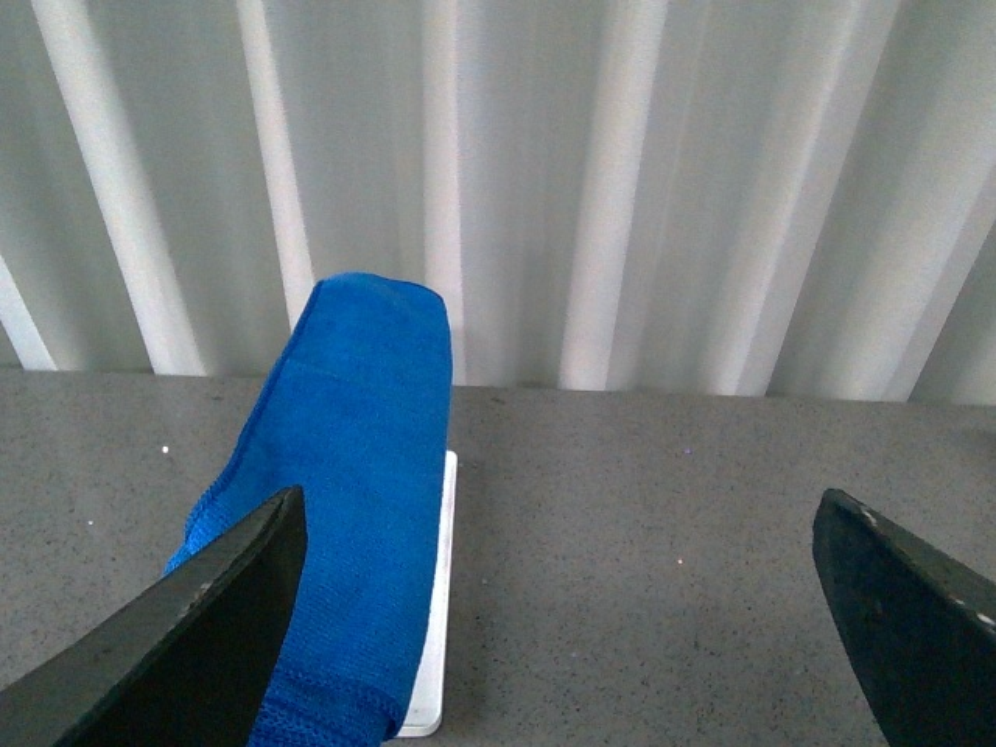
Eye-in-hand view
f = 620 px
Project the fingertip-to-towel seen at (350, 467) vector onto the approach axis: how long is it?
176 millimeters
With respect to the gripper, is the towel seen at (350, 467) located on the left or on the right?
left
